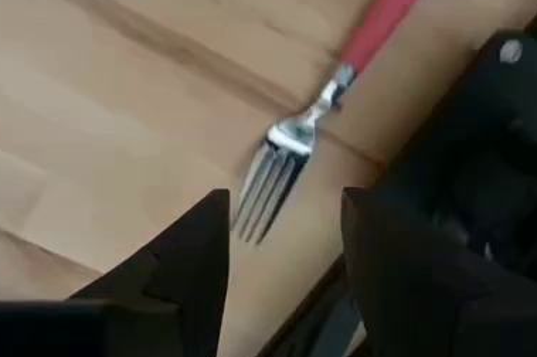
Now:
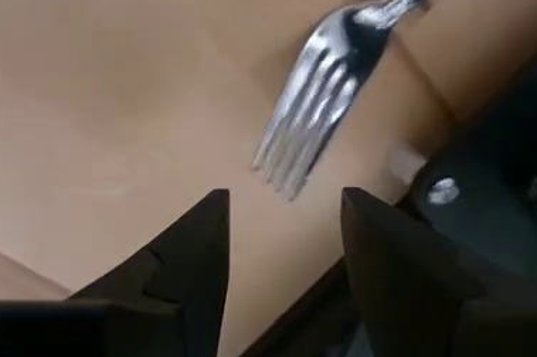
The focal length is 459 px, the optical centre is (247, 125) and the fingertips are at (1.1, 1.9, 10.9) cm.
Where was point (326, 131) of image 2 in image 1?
[280, 197]
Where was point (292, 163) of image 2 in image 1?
[257, 221]
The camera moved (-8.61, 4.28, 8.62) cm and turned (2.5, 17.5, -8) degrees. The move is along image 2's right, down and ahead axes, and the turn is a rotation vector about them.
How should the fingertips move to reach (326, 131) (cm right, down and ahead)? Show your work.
Match in image 1: (280, 197)
Lens distortion: small
Without the rotation = (280, 197) rotated by (-2.5, -17.5, 8) degrees = (126, 214)
Parallax in x = 126 - 326 = -200 px
Pixels from centre = 126 - 247 = -121 px
Depth = (focal length * move right - pixels from centre * move ahead) / parallax = (459 * (-8.61) - (-121) * 8.62) / (-200) = (-3951.99 - (-1043.02)) / (-200) = -2908.97 / (-200) = 14.5 cm
Right of the camera = (x - centre x) * depth / focal length = (326 - 247) * 14.5 / 459 = 2.5 cm
Down from the camera = (y - centre y) * depth / focal length = (131 - 125) * 14.5 / 459 = 0.2 cm
From the fingertips = (right, down, depth) - fingertips = (2.5, 0.2, 14.5) - (1.1, 1.9, 10.9) = (1.4, -1.7, 3.6) cm
Is that point where the fingertips would close? no
